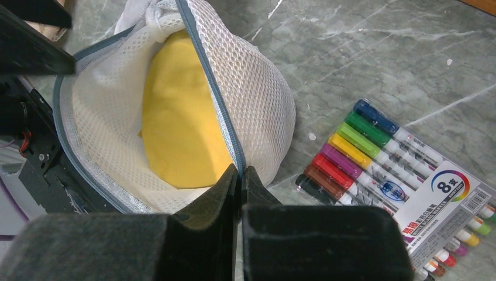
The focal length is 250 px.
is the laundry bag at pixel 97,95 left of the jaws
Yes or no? yes
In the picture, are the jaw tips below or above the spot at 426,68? below
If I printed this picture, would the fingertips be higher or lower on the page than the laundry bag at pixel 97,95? lower
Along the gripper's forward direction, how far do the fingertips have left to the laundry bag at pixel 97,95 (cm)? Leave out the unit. 6.9
